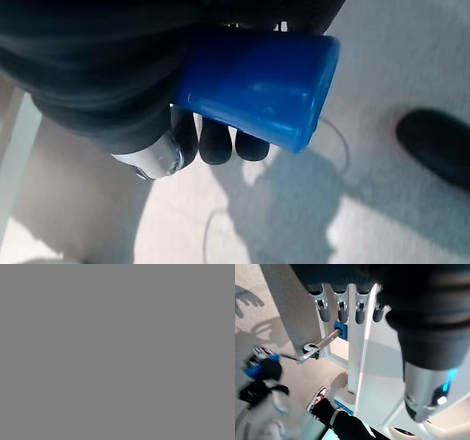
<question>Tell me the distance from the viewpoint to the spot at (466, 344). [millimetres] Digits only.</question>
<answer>48</answer>
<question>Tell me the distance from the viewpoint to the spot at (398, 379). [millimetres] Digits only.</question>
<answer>179</answer>
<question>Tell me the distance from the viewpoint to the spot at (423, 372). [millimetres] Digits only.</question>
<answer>60</answer>
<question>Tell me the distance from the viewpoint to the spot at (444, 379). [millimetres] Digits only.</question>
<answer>60</answer>
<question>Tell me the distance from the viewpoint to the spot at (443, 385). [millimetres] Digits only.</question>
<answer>64</answer>
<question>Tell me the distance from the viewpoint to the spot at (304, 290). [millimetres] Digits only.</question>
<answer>303</answer>
